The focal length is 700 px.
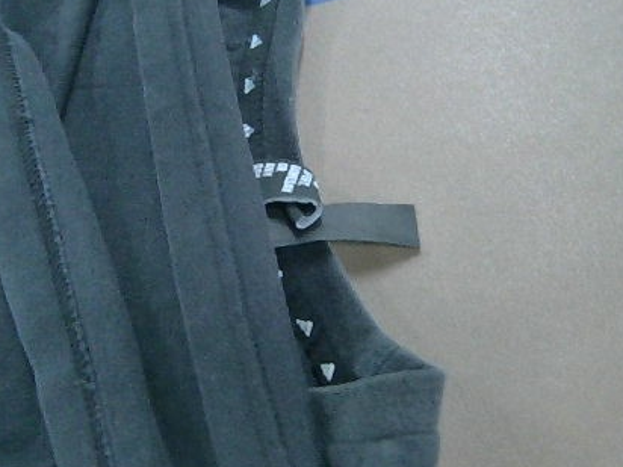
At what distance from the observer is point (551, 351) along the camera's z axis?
0.665ft

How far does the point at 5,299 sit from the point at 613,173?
19.9 cm

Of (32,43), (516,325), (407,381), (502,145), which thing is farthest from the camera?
(32,43)

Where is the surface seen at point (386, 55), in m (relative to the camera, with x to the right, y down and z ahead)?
(0.027, -0.065, 0.262)

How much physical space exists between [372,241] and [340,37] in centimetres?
9.0

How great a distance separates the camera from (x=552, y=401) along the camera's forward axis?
0.644 feet

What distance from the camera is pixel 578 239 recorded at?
217mm

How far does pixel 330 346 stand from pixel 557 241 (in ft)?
0.252

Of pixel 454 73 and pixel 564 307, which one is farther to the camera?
pixel 454 73

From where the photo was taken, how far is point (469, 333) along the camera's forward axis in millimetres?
209

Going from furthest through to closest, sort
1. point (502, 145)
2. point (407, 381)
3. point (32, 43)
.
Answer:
point (32, 43), point (502, 145), point (407, 381)

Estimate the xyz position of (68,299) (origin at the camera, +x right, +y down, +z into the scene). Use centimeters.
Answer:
(-7.4, 2.0, 21.0)

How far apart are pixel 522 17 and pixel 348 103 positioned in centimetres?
7.0

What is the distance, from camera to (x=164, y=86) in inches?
8.85

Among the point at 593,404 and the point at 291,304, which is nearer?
the point at 593,404

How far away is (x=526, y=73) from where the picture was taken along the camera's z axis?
0.247 metres

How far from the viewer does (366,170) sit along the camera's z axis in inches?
9.48

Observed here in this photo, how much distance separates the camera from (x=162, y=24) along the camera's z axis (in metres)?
0.236

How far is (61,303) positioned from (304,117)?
107 mm

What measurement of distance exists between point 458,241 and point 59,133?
0.458 ft

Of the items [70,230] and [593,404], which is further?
[70,230]

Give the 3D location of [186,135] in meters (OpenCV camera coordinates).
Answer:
(-0.038, -0.030, 0.215)

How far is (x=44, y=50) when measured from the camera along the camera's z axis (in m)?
0.261
